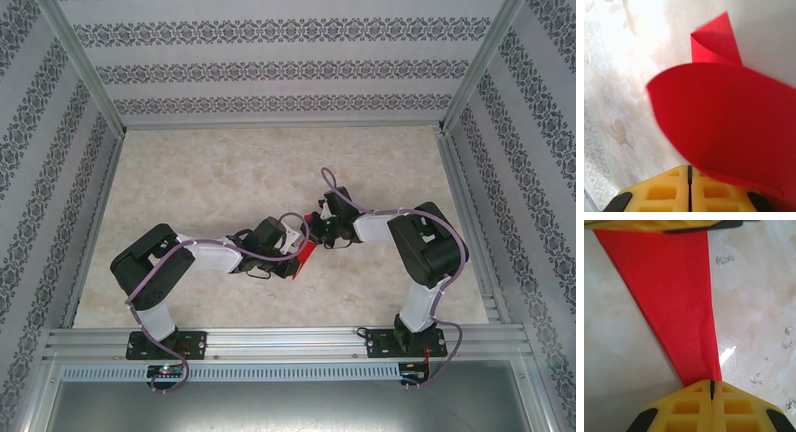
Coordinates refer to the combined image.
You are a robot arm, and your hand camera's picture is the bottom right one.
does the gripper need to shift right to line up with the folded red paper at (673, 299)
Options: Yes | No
No

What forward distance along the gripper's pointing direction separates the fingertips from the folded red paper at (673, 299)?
0.018 m

